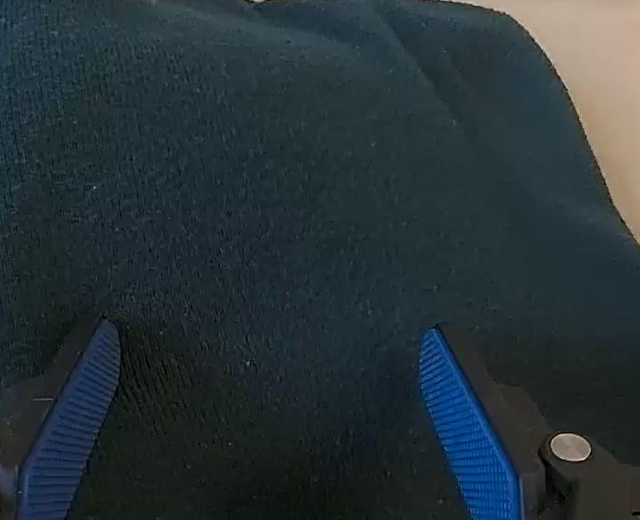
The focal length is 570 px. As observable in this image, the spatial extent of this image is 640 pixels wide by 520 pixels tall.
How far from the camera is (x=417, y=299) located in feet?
0.51

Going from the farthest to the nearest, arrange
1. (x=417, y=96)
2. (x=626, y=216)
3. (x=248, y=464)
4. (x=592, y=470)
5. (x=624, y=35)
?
(x=624, y=35)
(x=626, y=216)
(x=417, y=96)
(x=248, y=464)
(x=592, y=470)

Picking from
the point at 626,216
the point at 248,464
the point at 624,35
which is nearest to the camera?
the point at 248,464

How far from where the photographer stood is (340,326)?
0.475 ft

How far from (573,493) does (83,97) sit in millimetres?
149

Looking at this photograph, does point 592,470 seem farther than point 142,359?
No

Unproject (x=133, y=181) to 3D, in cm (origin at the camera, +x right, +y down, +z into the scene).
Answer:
(-4.8, -2.0, 14.2)

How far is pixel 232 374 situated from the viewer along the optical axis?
0.13 meters

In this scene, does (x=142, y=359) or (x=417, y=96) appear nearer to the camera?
(x=142, y=359)

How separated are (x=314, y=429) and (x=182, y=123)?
88 millimetres

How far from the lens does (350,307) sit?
14.8 centimetres

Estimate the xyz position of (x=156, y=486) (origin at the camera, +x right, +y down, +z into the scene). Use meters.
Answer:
(-0.036, 0.052, 0.119)

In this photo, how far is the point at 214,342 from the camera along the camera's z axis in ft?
0.44

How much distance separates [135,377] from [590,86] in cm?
32.0

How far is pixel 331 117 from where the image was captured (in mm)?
172

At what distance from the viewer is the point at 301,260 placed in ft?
0.49

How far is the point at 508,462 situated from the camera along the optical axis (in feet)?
0.25

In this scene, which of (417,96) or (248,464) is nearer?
(248,464)

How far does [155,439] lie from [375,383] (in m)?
0.06

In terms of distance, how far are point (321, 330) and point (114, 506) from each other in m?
0.07

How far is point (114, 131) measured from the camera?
5.71 inches

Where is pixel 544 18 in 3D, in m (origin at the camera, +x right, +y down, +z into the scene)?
(0.157, -0.160, 0.346)

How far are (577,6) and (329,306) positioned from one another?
359mm
